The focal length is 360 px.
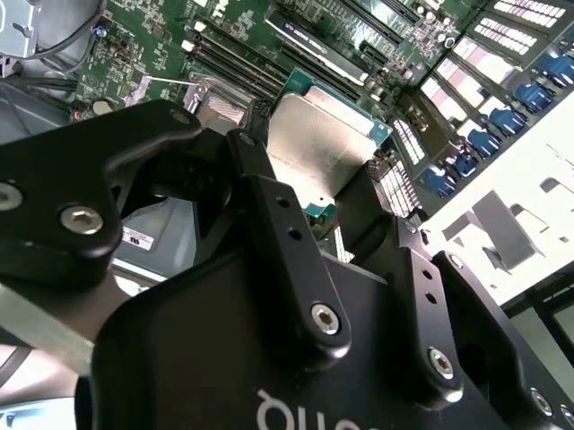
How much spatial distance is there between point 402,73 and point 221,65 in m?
0.17

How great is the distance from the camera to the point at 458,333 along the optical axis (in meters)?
0.11

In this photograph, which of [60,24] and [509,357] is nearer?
[509,357]

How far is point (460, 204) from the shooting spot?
249mm

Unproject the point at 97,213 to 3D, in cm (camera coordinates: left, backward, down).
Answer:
(3.5, -6.6, 0.0)

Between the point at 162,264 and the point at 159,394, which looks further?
the point at 162,264

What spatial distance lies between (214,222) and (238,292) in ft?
0.12

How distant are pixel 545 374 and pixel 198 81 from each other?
13.40 inches

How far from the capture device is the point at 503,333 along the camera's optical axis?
10.0 cm

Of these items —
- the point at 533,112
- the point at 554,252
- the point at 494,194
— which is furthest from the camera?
the point at 554,252

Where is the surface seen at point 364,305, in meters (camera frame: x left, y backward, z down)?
(-0.020, -0.088, 0.023)

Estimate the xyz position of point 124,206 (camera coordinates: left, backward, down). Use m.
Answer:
(0.043, -0.096, -0.002)

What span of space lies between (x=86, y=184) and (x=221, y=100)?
1.015 ft

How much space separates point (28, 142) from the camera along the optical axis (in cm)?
7.0

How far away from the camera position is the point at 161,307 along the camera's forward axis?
62 millimetres

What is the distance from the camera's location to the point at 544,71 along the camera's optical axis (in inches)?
8.94

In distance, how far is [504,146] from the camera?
234 mm

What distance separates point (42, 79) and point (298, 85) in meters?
0.35

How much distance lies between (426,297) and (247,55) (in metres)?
0.30

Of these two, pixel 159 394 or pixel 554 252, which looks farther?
pixel 554 252

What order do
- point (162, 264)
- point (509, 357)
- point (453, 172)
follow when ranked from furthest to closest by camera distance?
point (162, 264) → point (453, 172) → point (509, 357)

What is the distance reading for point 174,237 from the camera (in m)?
0.36

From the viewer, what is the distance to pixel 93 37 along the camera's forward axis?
1.056 feet
